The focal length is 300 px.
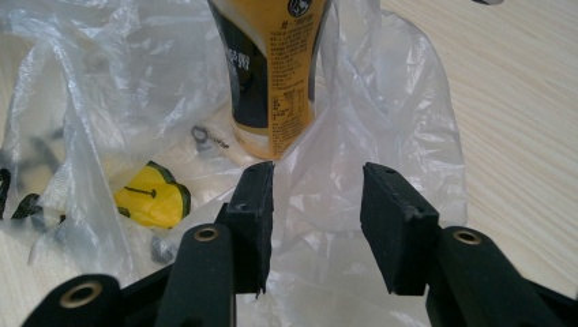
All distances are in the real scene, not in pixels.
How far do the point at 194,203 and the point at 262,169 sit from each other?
4.25 inches

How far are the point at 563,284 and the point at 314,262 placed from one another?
14.7cm

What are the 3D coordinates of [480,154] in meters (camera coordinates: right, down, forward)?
(0.143, -0.007, 0.220)

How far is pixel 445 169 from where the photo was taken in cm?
20.4

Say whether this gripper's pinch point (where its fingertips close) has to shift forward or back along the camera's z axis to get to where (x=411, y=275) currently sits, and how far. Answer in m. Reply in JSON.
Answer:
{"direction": "back", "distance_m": 0.038}

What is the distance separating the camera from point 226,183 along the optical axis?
0.20 m

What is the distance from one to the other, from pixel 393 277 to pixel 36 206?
16.8 cm

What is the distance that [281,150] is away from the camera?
0.20m

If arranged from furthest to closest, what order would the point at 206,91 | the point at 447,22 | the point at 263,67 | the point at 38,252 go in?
the point at 447,22, the point at 206,91, the point at 38,252, the point at 263,67

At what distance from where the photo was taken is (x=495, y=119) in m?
0.24

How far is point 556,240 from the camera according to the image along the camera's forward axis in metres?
0.19

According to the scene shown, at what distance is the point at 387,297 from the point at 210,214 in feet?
0.38

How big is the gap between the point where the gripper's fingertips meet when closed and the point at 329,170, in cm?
8.9

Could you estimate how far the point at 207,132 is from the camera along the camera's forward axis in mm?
217

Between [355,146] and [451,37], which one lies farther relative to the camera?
[451,37]

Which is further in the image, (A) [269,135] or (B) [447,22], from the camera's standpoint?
(B) [447,22]

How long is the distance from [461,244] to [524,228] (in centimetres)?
17.2

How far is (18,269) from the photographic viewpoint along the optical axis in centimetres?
16.9

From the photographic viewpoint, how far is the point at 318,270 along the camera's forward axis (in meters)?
0.17

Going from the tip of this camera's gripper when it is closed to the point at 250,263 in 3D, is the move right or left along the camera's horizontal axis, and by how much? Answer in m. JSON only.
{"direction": "left", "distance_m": 0.018}

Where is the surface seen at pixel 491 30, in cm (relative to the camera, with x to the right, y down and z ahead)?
(20.9, -13.7, 30.2)

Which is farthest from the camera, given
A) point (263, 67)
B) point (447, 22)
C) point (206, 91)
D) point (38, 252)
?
point (447, 22)

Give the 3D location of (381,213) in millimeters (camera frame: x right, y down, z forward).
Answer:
(26, 14, 84)

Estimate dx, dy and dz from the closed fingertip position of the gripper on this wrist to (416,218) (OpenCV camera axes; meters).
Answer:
(0.021, 0.006, -0.044)

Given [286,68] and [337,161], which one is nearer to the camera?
[286,68]

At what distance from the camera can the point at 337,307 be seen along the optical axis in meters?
0.16

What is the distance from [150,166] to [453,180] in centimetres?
20.5
